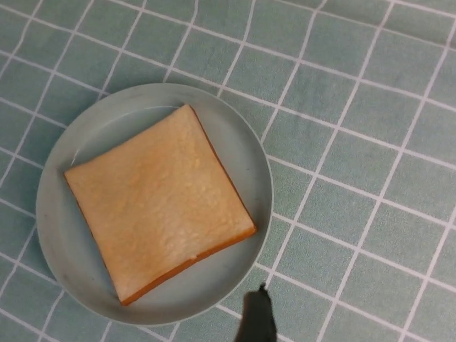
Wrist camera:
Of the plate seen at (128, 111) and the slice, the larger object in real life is the plate.
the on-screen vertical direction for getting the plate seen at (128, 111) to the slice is down
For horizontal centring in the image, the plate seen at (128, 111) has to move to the right.
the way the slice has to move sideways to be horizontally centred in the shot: right.
